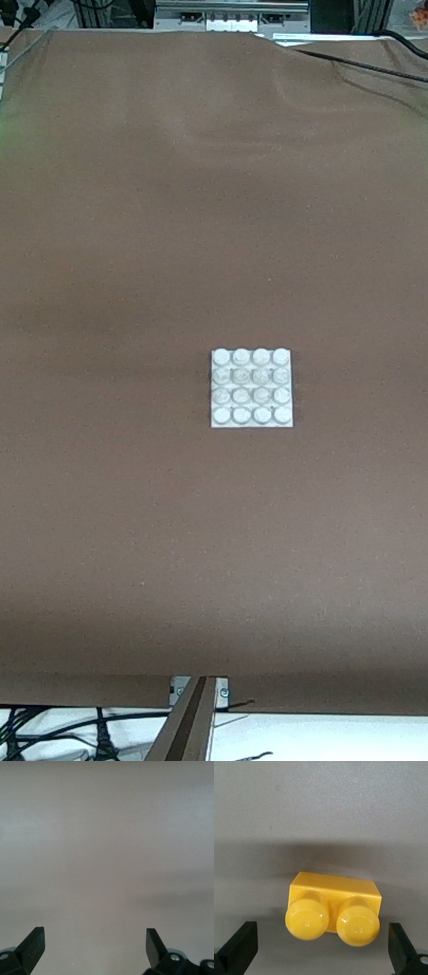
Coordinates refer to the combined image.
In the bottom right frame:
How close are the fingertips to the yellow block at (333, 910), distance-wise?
2.4 centimetres
